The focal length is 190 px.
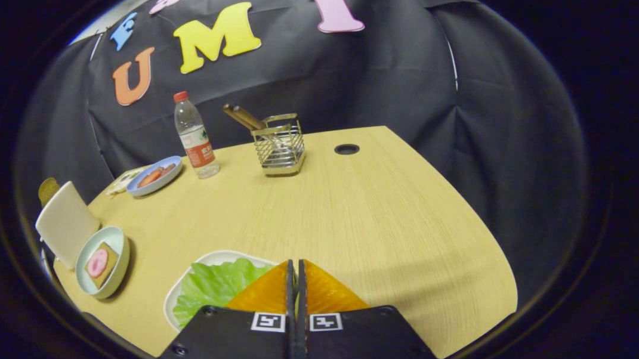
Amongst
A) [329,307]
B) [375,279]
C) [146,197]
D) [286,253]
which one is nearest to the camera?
[329,307]

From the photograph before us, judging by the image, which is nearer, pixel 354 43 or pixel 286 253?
pixel 286 253

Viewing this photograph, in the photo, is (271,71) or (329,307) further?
(271,71)

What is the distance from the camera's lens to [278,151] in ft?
1.213

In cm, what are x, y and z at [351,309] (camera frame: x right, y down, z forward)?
(1.9, 7.7, 7.6)

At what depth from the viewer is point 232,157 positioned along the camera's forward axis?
48.7cm

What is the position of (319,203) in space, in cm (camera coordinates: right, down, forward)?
(0.0, 4.0, 27.6)

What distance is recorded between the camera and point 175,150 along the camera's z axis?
67.4 centimetres

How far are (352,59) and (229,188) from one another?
0.609m

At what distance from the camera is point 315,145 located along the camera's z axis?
480mm

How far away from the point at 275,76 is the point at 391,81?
41.0 cm

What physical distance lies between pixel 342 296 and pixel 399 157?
0.351 metres

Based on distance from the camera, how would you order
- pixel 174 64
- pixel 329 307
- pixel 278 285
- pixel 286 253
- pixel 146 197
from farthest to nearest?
pixel 174 64
pixel 146 197
pixel 286 253
pixel 278 285
pixel 329 307

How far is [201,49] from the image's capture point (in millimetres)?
459

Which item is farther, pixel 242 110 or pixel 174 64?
pixel 174 64

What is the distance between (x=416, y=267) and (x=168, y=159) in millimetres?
720

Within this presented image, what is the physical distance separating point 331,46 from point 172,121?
722 mm

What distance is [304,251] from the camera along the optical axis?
0.202m

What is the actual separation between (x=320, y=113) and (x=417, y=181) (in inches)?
18.79

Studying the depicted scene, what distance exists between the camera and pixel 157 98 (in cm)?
52.8

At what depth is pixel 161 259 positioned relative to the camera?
18.2 centimetres

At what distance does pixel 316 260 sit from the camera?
0.189 meters

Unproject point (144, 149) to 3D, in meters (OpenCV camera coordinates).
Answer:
(-0.848, -0.173, 0.632)
